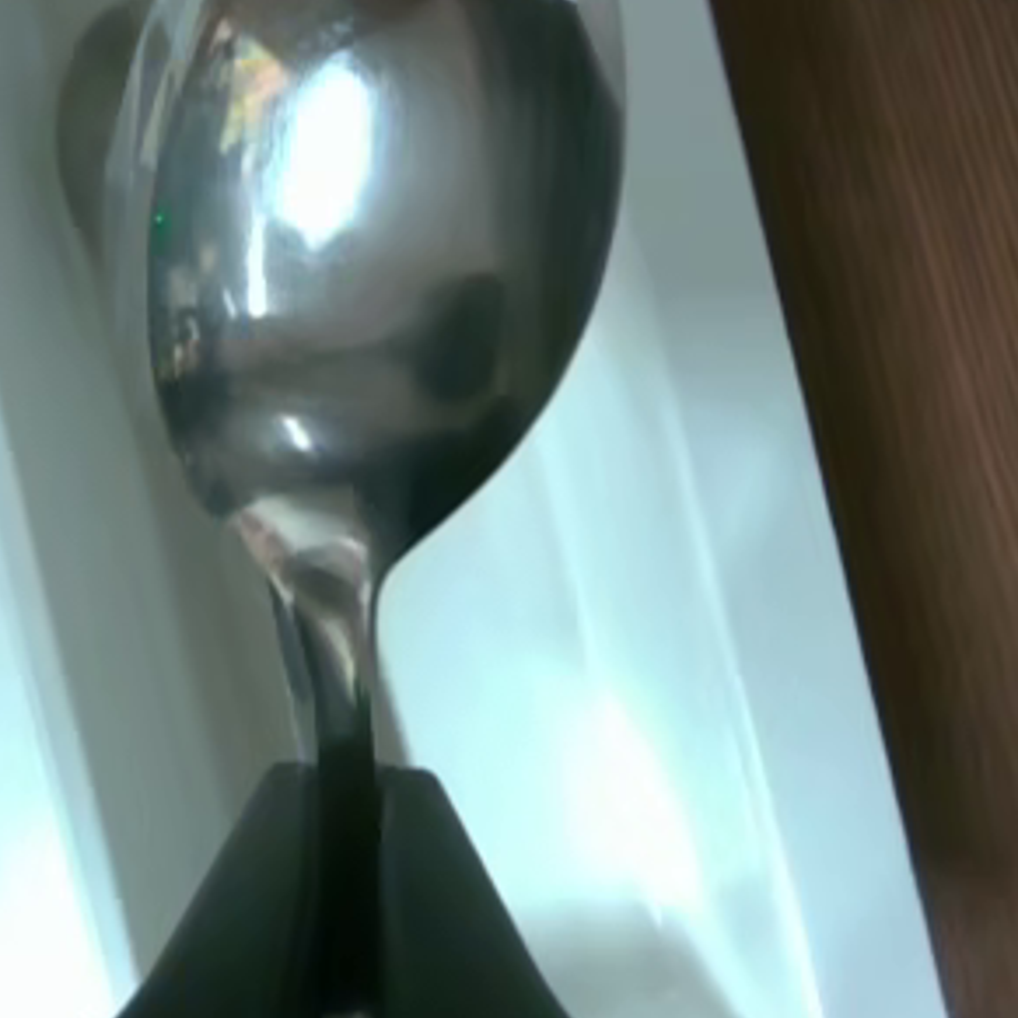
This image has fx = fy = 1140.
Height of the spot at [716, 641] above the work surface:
4.8 centimeters
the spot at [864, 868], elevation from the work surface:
5.1 centimeters
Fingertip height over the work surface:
12.0 centimeters
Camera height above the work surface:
21.5 centimeters
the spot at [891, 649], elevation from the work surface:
0.0 centimeters
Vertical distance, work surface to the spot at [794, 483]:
5.0 centimeters
